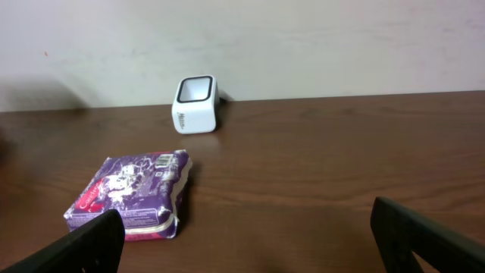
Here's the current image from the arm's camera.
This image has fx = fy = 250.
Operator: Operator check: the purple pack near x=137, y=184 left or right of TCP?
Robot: Left.
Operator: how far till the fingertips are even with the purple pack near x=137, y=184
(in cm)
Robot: About 17.5 centimeters.
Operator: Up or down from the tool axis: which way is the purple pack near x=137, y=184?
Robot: Down.
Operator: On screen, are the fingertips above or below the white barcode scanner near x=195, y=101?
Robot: Below.
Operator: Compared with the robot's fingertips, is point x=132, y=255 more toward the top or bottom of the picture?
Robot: Bottom.
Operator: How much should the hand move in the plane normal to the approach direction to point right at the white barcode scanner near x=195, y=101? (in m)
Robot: Left by 0.092 meters, down by 0.073 meters.
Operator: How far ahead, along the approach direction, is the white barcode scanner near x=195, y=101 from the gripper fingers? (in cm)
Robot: About 40.6 centimeters.
